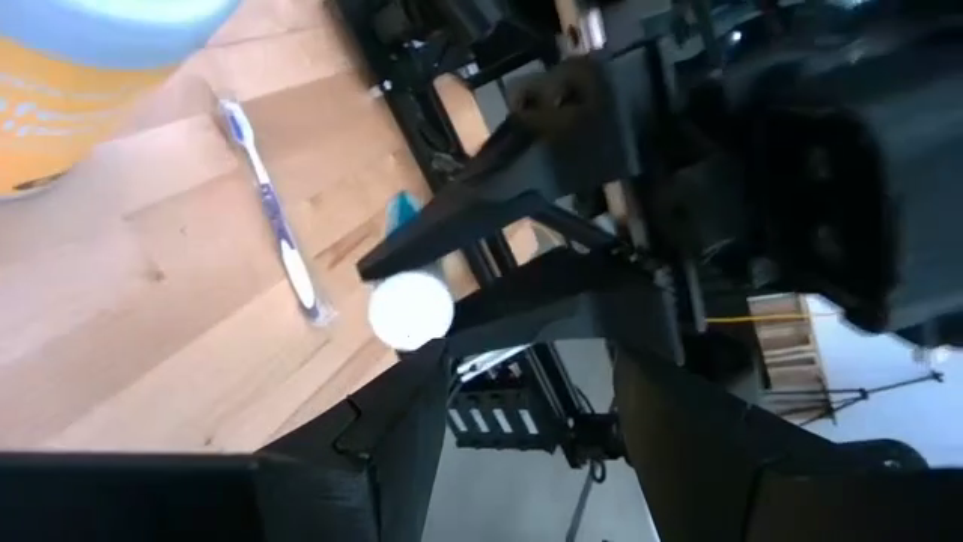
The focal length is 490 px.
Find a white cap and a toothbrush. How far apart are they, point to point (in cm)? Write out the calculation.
White cap: pixel (410, 303), depth ≈ 12.8 cm
Toothbrush: pixel (316, 307), depth ≈ 42.8 cm
Difference in the image plane ≈ 13.1 cm
Depth difference = 42.8 - 12.8 = 30.0 cm
Straight-line distance = √(difference in the image plane² + depth difference²) = √(13.1² + 30.0²) = 32.7 cm
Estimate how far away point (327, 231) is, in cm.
45.5
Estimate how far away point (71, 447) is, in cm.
28.2
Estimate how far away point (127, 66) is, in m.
0.170
